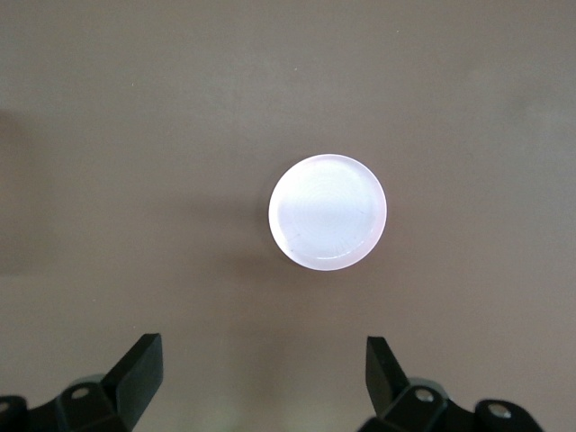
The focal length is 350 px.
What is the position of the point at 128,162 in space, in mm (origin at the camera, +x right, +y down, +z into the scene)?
(-248, -84, 532)

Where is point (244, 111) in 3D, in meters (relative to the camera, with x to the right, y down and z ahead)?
(-0.069, -0.161, 0.526)

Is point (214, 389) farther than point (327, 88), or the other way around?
point (214, 389)

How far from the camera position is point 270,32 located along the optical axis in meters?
0.505

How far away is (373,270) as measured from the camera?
23.09 inches

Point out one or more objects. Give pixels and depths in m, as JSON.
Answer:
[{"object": "round pink plate", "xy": [328, 212], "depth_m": 0.563}]

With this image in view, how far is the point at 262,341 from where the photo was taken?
602mm

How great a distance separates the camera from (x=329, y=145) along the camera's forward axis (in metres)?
0.542

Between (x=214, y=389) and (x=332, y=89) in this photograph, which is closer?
(x=332, y=89)

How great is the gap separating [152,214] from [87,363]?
290mm

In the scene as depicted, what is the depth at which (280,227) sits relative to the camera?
0.562m

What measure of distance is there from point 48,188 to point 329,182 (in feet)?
1.435

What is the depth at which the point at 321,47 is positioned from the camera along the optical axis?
1.682 feet

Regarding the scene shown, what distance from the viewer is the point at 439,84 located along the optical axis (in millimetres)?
532

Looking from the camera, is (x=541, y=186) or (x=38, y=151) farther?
(x=541, y=186)

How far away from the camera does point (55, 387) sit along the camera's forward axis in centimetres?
59.9

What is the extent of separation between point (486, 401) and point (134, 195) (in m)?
0.541

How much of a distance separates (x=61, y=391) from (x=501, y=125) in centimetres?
86.3
